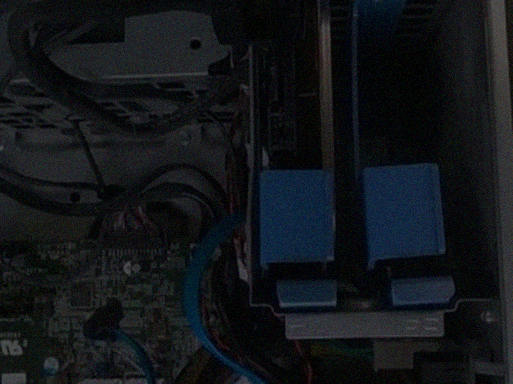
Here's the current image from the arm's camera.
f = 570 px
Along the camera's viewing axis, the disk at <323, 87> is 17.0 cm out.
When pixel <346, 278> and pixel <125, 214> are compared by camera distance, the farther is pixel <125, 214>.
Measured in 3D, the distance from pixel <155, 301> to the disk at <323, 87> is 17.2 cm.
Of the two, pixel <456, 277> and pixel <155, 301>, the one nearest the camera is pixel <456, 277>.
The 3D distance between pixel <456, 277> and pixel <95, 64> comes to 16.1 cm.
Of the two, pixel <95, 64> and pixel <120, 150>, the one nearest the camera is pixel <95, 64>.
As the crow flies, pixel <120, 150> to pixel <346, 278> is 19.0 cm.
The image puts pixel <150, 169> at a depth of 31.9 cm.
